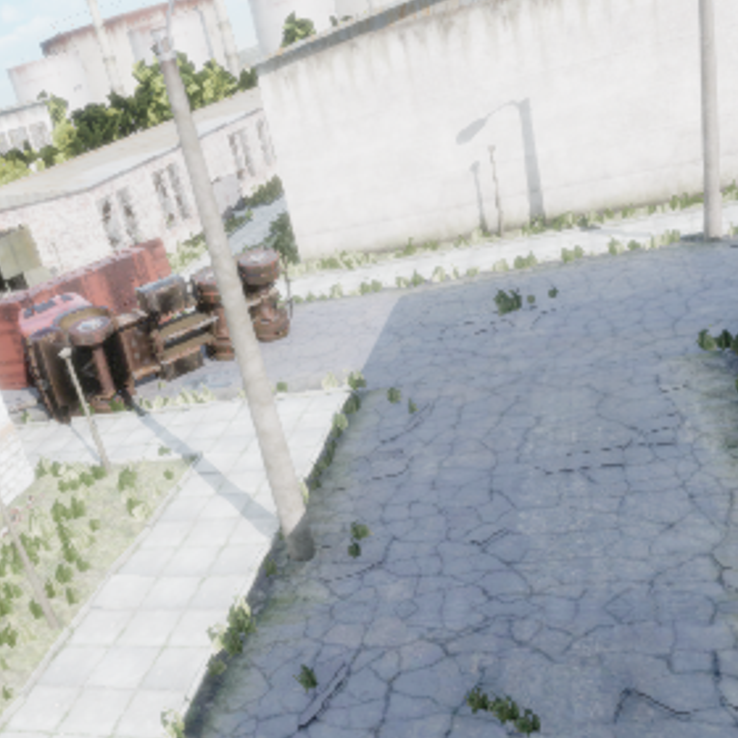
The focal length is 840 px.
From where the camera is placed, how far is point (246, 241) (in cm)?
4405

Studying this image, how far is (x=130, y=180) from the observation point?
138ft

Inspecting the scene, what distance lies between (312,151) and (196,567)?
2212 cm

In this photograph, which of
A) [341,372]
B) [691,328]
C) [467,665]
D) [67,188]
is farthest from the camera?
[67,188]

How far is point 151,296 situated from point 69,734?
15126mm

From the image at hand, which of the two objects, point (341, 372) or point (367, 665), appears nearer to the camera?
point (367, 665)

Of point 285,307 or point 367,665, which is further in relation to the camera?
point 285,307

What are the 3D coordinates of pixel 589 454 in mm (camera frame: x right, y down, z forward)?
(4056, 1701, 16746)

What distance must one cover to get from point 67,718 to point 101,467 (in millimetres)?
8731

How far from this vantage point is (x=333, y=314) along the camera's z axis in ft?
94.4

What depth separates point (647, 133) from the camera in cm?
3171

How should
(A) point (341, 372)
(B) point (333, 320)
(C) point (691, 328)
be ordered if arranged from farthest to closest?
(B) point (333, 320) → (A) point (341, 372) → (C) point (691, 328)

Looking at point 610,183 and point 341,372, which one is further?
point 610,183

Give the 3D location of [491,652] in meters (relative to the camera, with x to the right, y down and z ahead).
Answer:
(1.69, 4.07, 12.07)

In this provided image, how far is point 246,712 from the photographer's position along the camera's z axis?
11.6m

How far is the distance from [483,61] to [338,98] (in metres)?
5.32

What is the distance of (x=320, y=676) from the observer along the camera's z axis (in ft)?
39.7

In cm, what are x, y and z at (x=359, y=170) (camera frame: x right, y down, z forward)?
(-60, -759, 3393)

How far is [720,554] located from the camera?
43.2 ft

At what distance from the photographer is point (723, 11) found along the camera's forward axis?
29992 millimetres

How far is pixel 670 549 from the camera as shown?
537 inches

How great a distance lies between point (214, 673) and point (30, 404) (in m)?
16.7

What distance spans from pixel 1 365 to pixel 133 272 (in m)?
5.76
